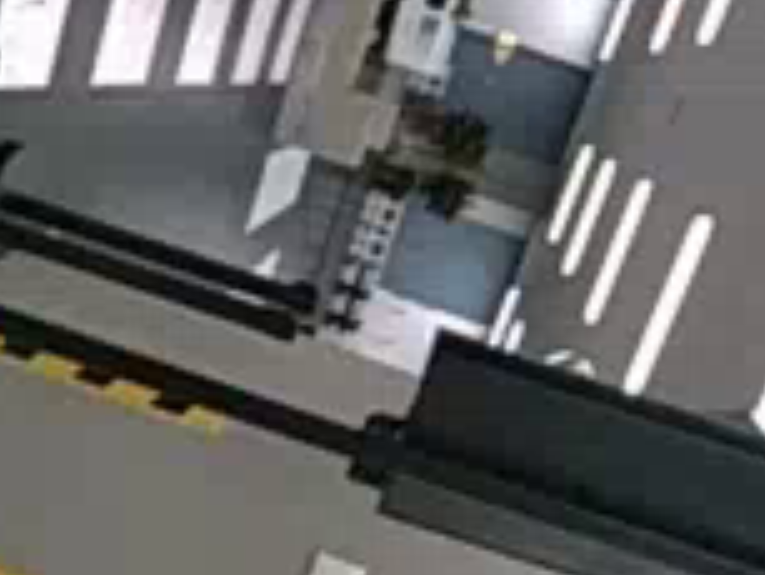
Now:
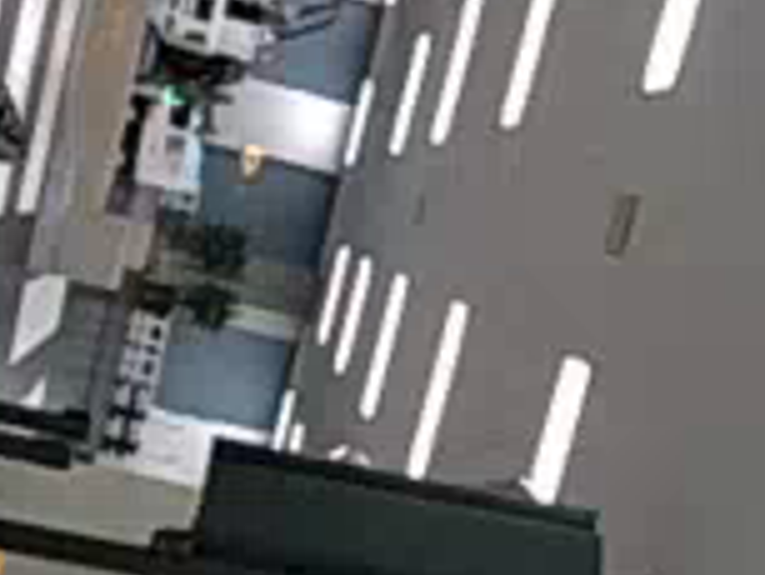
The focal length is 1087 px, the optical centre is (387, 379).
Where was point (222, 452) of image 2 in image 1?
[444, 344]
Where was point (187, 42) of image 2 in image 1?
out of view
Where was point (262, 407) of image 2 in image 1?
[484, 300]
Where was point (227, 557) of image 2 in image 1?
[437, 451]
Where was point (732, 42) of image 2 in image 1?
out of view
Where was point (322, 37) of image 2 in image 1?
out of view
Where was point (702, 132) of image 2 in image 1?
out of view
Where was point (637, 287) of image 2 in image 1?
out of view
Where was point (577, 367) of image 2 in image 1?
out of view
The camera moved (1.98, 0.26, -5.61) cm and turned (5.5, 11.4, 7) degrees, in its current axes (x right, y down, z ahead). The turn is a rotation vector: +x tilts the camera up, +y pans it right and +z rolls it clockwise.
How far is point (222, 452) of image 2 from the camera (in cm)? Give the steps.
Match in image 1: (444, 344)
Lens distortion: small
Corrected for the turn = (444, 344) rotated by (-5.5, -11.4, -7) degrees = (229, 455)
Parallax in x = 229 − 222 = 7 px, too small to triangulate
Depth by eye ≈ 179.7 cm
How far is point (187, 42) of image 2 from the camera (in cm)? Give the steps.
Match in image 1: out of view, so can't triangulate
Depth by eye ≈ 869.7 cm
